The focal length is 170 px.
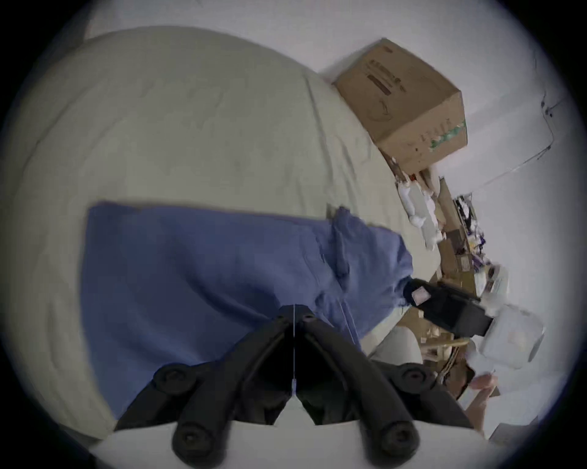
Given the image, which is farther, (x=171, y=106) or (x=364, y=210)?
(x=364, y=210)

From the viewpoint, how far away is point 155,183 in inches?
4.25

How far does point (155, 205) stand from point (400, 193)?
67.3 cm

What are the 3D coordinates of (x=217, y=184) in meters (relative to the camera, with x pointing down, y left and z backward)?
(-0.045, 0.069, -0.142)

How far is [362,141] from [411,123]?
0.965 ft

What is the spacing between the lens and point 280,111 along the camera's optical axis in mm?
252

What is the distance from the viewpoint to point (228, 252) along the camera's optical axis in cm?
12.9

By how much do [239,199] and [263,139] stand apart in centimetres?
10.3

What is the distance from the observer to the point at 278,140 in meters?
0.216

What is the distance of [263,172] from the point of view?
0.590 ft

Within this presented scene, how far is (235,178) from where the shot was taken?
6.14 inches

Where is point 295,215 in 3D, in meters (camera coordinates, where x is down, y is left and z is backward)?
(-0.022, -0.002, -0.186)

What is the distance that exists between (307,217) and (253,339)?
0.147 metres

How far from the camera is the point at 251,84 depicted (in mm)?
241

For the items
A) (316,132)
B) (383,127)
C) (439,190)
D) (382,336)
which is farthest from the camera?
(439,190)

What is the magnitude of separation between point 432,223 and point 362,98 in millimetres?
680

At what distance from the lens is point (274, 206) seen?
0.172 m

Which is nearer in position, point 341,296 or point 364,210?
point 341,296

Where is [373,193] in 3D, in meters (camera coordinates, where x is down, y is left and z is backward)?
(-0.092, -0.175, -0.351)

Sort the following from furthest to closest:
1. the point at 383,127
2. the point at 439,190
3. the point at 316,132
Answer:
1. the point at 439,190
2. the point at 383,127
3. the point at 316,132

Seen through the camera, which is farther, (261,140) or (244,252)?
(261,140)

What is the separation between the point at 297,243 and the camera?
171mm

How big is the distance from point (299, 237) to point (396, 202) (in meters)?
0.458
